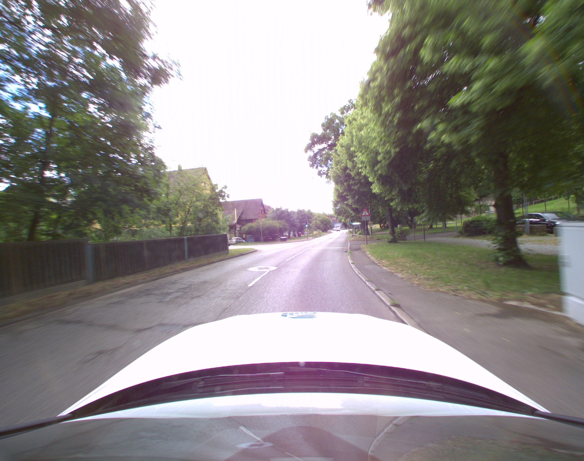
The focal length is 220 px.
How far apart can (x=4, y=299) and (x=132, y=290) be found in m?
2.06

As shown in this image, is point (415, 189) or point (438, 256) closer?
point (438, 256)

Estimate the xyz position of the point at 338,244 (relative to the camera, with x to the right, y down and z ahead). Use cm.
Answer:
(466, 169, 2385)

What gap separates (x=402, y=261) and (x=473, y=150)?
5.16 metres

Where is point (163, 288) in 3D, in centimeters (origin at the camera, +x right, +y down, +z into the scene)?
(-359, 160, 593)

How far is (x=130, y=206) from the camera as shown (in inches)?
331

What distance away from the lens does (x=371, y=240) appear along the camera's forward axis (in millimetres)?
25500

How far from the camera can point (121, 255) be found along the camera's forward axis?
6.38 m

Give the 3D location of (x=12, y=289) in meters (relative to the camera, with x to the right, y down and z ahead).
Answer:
(-5.29, 1.11, 4.08)

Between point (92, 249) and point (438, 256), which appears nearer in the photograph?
point (92, 249)

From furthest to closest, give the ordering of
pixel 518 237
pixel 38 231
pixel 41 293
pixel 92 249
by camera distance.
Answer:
1. pixel 518 237
2. pixel 38 231
3. pixel 92 249
4. pixel 41 293

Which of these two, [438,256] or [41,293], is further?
[438,256]

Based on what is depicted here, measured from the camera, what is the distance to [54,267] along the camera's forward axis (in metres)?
4.77

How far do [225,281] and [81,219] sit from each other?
247 inches

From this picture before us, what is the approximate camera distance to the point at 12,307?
392 cm

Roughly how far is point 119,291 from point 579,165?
9817 millimetres

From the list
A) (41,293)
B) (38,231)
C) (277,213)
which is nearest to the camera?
(41,293)

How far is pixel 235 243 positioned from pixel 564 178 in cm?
3591

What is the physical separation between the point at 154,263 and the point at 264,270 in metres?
3.84

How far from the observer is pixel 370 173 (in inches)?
303

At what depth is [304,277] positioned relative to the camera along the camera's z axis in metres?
7.06

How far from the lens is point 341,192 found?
15.0m

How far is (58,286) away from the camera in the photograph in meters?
4.83
